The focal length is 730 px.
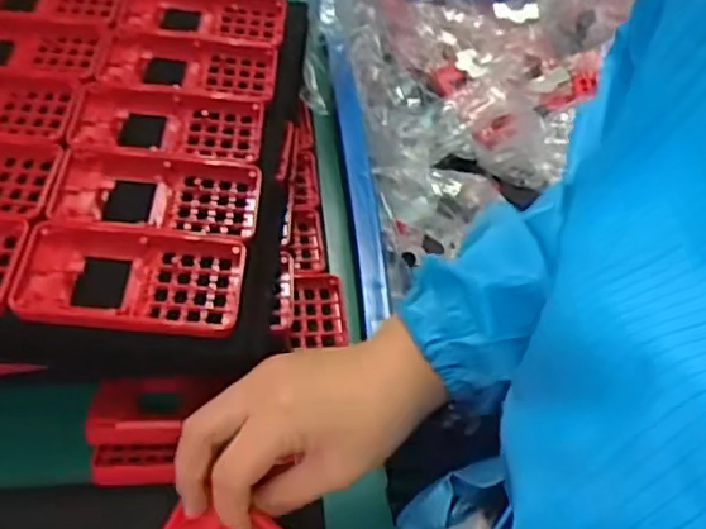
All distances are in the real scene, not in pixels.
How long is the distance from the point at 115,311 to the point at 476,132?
469 millimetres

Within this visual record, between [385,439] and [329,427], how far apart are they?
32 millimetres

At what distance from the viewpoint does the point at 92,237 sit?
0.43m

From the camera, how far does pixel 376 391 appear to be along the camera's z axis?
35.8 centimetres

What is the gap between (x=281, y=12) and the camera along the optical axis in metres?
0.58

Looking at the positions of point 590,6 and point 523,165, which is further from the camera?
point 590,6

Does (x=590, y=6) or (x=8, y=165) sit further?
(x=590, y=6)

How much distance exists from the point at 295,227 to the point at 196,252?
0.440ft

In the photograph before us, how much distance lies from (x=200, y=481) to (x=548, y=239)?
0.21 metres

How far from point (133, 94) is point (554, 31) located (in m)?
0.57

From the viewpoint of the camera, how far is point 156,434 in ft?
1.51

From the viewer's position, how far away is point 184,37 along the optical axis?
547mm

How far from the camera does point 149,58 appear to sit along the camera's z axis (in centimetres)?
52.5

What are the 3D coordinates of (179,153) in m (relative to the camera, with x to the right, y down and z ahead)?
(-0.113, -0.072, 0.476)

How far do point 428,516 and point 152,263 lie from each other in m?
0.21

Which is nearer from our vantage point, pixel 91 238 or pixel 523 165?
pixel 91 238

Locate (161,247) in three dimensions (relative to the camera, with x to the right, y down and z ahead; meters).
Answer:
(-0.114, -0.010, 0.438)

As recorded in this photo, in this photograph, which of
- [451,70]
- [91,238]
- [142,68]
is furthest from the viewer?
[451,70]

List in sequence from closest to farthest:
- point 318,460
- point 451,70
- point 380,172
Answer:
1. point 318,460
2. point 380,172
3. point 451,70

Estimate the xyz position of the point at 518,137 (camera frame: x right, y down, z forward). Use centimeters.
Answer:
(17.0, -13.1, 75.6)

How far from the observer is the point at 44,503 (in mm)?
437

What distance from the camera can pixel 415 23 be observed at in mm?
853

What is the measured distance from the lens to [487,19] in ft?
2.87
